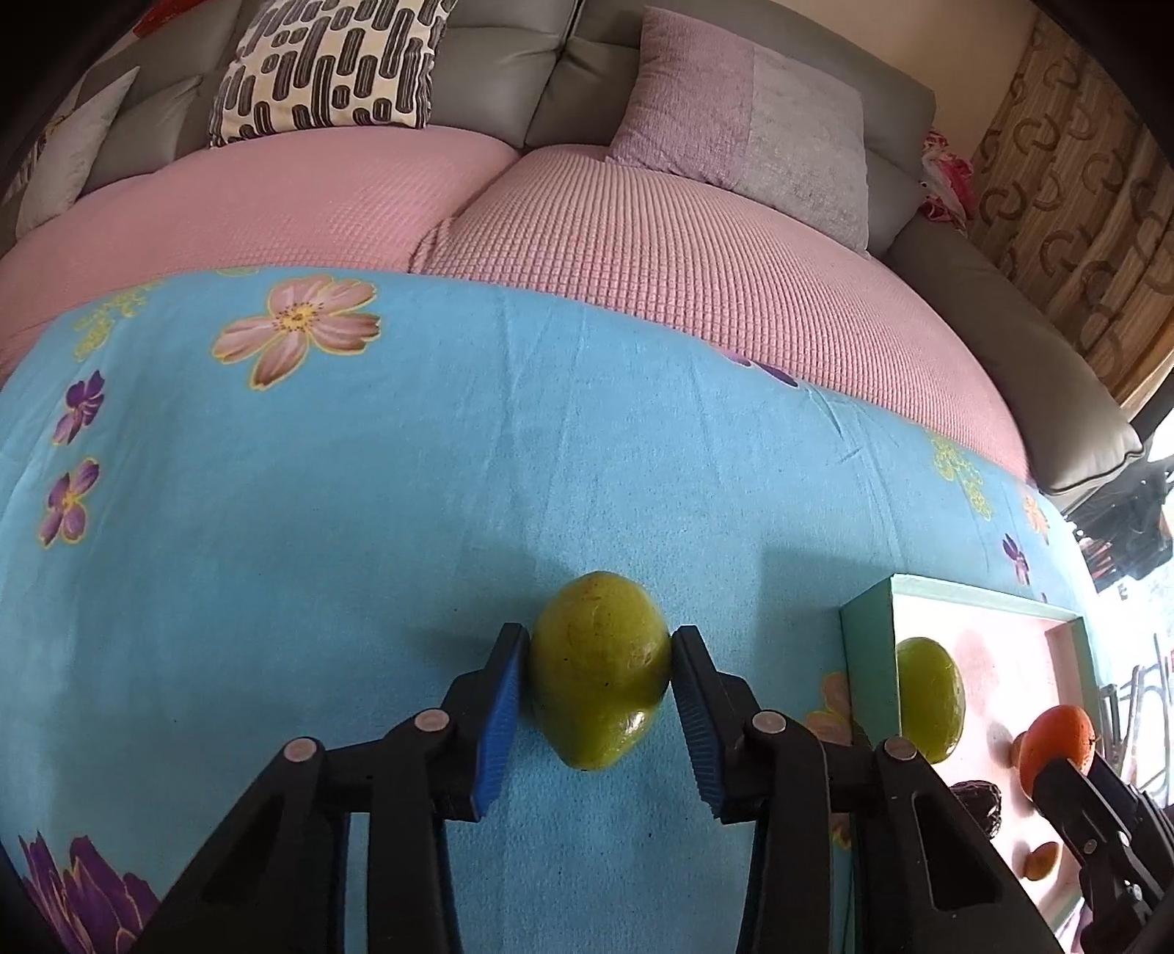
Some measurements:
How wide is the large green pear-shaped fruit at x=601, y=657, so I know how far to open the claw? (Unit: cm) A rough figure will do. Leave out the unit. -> 4
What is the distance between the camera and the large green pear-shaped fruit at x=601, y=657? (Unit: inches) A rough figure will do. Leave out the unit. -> 4
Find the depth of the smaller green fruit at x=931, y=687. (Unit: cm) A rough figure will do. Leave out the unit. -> 11
